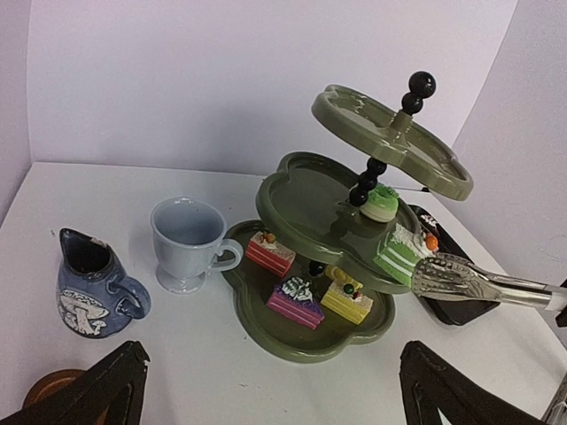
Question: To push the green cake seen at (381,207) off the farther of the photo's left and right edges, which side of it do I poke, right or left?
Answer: Right.

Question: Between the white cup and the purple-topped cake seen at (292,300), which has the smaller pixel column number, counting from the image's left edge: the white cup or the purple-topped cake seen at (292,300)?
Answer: The white cup.

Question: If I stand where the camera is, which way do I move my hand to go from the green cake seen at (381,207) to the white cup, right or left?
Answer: Left.

